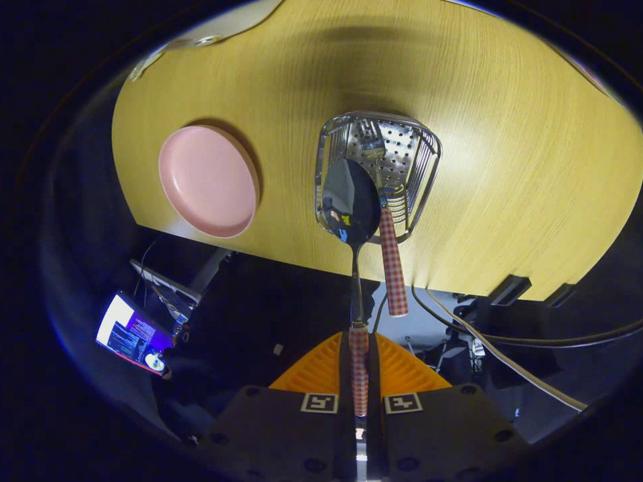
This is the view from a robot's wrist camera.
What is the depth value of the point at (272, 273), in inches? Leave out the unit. 17
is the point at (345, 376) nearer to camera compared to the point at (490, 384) yes
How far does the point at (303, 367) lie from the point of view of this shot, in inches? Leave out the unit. 4
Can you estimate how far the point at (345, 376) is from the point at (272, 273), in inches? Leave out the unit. 14
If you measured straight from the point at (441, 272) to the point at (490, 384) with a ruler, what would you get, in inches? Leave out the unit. 22
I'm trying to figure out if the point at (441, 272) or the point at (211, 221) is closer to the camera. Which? point at (441, 272)
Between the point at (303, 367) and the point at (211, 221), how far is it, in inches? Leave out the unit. 14
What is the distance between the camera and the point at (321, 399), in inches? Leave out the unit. 2
